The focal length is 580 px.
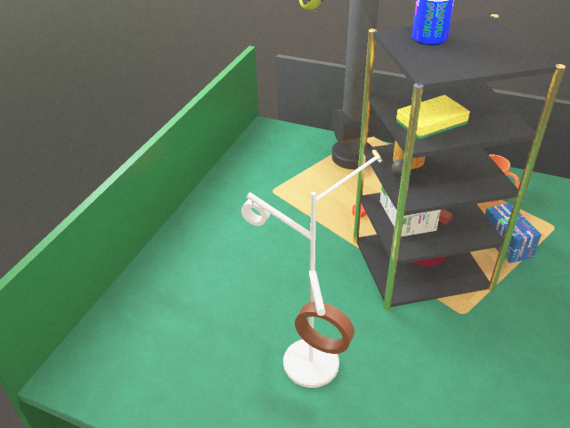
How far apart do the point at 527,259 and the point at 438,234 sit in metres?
0.297

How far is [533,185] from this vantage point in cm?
165.0

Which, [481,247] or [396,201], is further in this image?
[481,247]

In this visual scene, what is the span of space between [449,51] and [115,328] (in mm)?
901

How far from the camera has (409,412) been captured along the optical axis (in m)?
1.122

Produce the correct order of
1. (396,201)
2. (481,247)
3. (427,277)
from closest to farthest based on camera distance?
(396,201) → (481,247) → (427,277)

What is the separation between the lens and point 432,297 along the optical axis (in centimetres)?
133.0

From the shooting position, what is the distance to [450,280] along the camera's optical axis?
1365mm

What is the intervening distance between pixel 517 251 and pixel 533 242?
0.041 meters

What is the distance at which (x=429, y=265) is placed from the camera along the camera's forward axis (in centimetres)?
140.0

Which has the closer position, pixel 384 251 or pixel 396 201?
pixel 396 201

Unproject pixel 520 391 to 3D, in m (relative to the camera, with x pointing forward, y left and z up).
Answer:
(1.152, -0.462, -0.349)

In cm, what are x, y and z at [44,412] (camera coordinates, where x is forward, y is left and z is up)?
(126.2, 53.1, -43.6)

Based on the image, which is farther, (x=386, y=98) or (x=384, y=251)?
(x=384, y=251)

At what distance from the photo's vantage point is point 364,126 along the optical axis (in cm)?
126.0

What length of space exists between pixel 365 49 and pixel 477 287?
2.146ft

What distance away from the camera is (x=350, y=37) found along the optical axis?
1490 millimetres

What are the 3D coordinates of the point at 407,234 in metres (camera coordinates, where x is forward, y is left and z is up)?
(1.282, -0.269, -0.046)

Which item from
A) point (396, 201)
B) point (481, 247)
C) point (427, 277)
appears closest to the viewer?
point (396, 201)

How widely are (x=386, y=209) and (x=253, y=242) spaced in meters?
0.363

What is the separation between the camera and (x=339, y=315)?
3.080 ft

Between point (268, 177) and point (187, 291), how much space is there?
0.477 meters

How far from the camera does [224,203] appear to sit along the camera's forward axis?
161.5 cm
